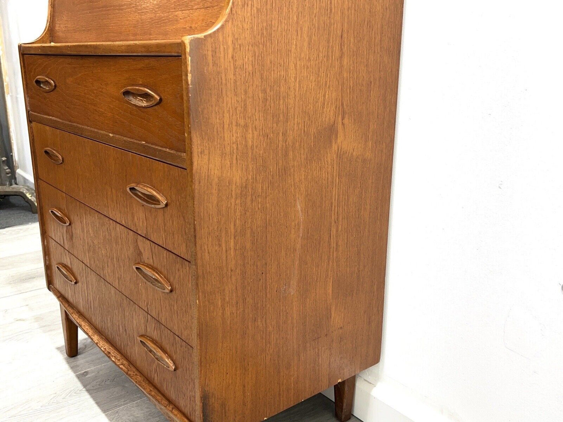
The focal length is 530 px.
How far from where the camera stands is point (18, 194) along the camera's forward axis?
295 centimetres

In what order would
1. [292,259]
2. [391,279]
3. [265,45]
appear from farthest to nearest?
[391,279] > [292,259] > [265,45]

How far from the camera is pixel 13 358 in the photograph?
157cm

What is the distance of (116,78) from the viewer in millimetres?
934

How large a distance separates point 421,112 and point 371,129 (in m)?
0.11

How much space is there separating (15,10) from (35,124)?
1885 mm

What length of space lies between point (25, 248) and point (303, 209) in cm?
190

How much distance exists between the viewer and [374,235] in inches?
43.6

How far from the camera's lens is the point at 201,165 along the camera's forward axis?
802mm

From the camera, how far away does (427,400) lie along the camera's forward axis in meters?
1.13

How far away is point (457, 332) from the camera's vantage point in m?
1.04

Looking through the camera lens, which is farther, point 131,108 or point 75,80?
point 75,80

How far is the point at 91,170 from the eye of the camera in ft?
3.65

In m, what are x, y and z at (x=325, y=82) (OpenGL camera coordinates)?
(0.08, 0.22, -0.92)

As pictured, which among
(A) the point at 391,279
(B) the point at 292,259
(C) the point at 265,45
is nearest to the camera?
(C) the point at 265,45

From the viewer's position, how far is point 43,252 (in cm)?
151

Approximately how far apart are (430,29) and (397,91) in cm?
13

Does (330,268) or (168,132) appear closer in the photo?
(168,132)

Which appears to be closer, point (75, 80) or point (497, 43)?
point (497, 43)

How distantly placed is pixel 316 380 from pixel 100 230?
56 cm

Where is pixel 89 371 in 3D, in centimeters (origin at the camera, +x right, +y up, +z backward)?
(-55, -46, -151)

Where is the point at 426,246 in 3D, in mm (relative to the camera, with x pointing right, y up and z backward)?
(297, -73, -1076)

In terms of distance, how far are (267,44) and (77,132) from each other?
1.74 ft
